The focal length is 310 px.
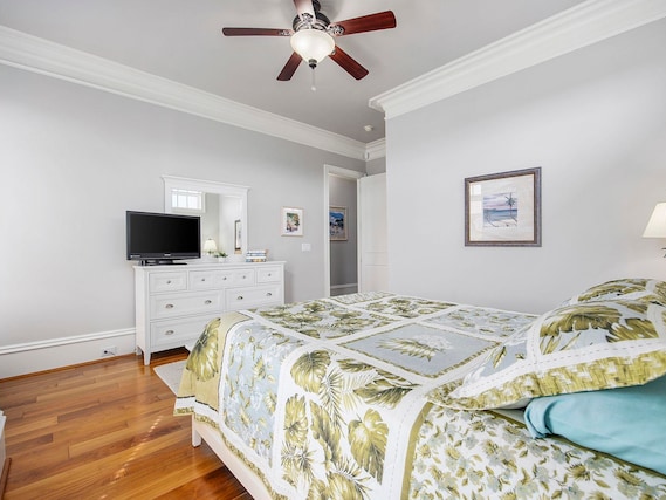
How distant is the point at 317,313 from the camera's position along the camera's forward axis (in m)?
1.83

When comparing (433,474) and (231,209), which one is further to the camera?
(231,209)

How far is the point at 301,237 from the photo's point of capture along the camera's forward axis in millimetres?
4678

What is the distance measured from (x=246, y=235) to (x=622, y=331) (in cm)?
388

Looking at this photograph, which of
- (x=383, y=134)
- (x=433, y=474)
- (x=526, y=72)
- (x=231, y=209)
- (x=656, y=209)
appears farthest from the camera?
(x=383, y=134)

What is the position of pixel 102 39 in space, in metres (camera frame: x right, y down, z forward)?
(-1.94, -1.78, 2.73)

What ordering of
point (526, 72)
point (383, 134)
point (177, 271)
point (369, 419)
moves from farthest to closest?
point (383, 134), point (177, 271), point (526, 72), point (369, 419)

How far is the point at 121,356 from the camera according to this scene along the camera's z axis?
3.21m

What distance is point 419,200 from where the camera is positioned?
3465 mm

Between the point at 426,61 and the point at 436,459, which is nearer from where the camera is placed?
the point at 436,459

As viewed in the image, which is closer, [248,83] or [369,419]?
[369,419]

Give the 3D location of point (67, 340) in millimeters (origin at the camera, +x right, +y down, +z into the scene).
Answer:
(-2401, 818, 2956)

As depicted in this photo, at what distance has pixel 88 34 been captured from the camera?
268 centimetres

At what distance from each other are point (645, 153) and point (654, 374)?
2418mm

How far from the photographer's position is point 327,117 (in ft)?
13.9

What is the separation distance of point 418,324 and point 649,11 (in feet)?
8.89

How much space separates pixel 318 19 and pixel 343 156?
2.96 m

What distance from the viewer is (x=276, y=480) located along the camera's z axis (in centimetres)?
113

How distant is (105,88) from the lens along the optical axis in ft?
10.3

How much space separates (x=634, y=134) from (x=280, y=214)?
12.2 ft

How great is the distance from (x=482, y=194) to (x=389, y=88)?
1.59m

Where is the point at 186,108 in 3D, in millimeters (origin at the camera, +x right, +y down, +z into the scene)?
(-1640, -1597, 3614)

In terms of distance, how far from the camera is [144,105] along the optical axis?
3.37m
